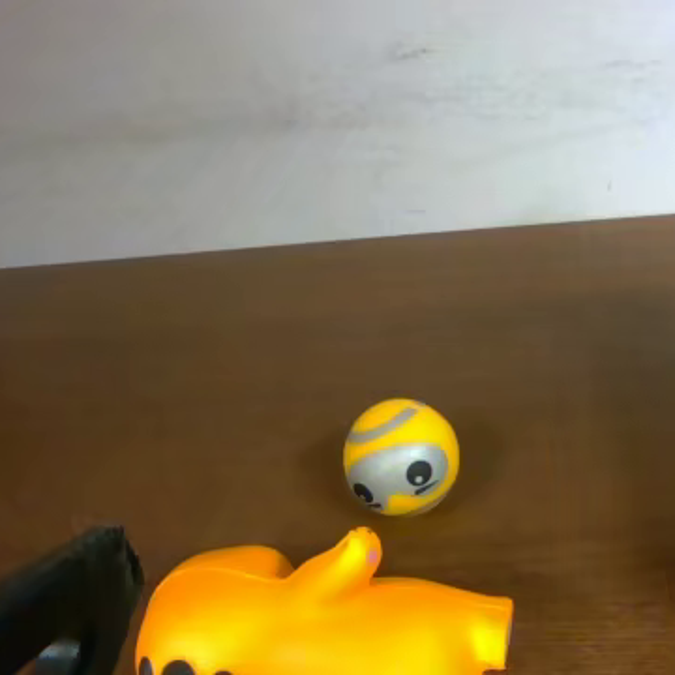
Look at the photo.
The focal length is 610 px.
Should the robot shift its gripper right or left to make more space between the gripper and the orange animal toy at (323, 615)?
right
In the photo, does the yellow ball at (402, 456) sit to the right or to the left of the fingertips?
left
I need the image direction: is the yellow ball at (402, 456) up or down from the orange animal toy at (323, 615) in this shot?
up
Hey, if I nudge the gripper 10 cm forward, are the fingertips going to end up past the yellow ball at (402, 456)? Write 1 for yes and 0 for no.
0
